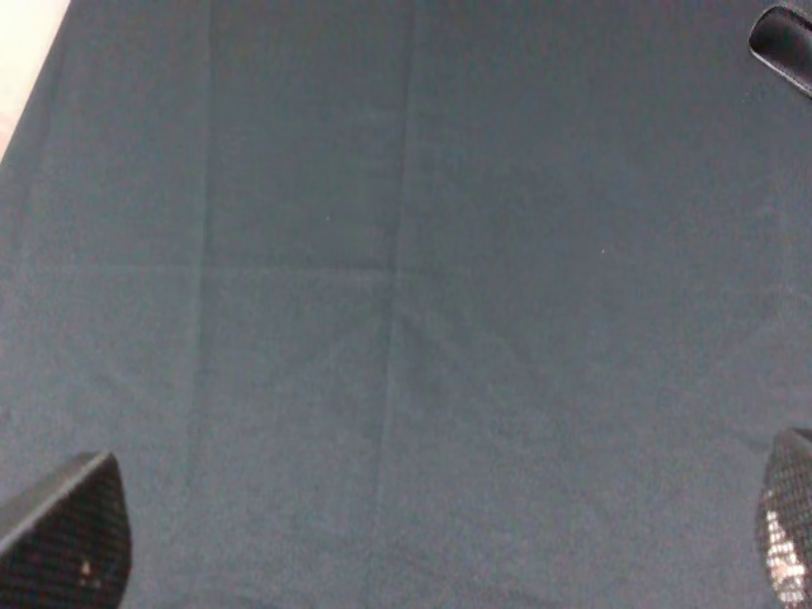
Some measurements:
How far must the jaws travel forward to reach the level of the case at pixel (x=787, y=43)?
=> Roughly 14.8 in ahead of the tips.
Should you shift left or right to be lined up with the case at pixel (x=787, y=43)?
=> Hmm, right.
